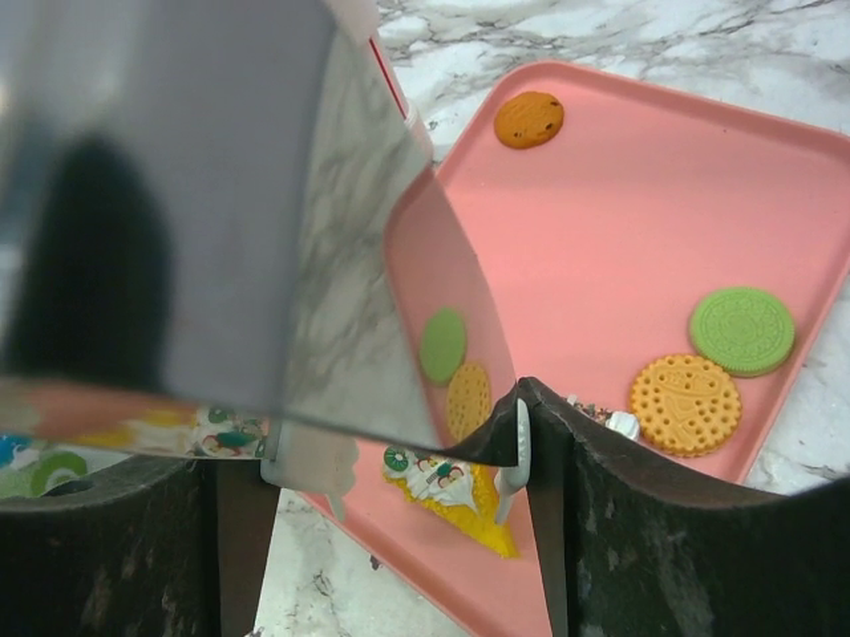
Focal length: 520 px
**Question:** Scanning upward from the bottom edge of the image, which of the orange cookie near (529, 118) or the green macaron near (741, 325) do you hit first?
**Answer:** The green macaron.

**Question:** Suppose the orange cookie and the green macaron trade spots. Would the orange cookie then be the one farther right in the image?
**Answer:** Yes.

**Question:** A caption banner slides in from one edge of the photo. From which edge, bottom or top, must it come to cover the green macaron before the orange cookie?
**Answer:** Bottom.

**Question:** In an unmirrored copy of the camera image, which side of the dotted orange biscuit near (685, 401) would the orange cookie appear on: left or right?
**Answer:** Left.

